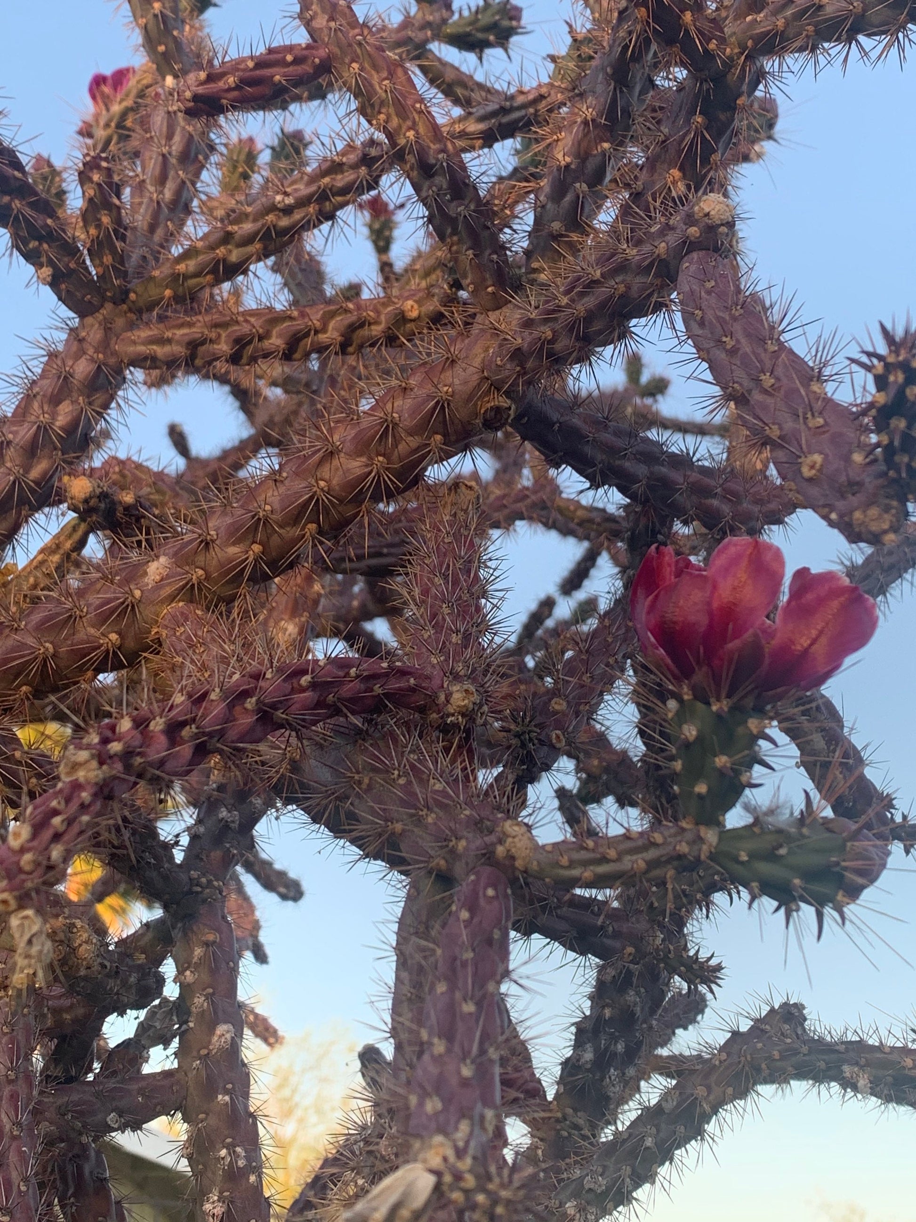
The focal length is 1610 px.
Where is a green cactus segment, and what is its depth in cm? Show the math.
Pixel: (784, 861)
Edges: (713, 851), (842, 870)
Span in the image = √((842 − 713)² + (870 − 851)²) = 130 px
Actual span ≈ 2.5 cm
Depth = focal length × actual span ÷ span in the image = 1610 × 2.5 ÷ 130 = 31.0 cm
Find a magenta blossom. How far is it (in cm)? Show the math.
Pixel: (738, 625)
Edges: (630, 610), (872, 635)
Span in the image = √((872 − 630)² + (635 − 610)²) = 243 px
Actual span ≈ 4.8 cm
Depth = focal length × actual span ÷ span in the image = 1610 × 4.8 ÷ 243 = 31.8 cm
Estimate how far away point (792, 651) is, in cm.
31.4
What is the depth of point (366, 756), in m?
0.36
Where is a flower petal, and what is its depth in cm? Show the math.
Pixel: (740, 590)
Edges: (711, 665), (761, 539)
Span in the image = √((761 − 711)² + (665 − 539)²) = 136 px
Actual span ≈ 2.7 cm
Depth = focal length × actual span ÷ span in the image = 1610 × 2.7 ÷ 136 = 32.0 cm
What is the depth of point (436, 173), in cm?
41.2
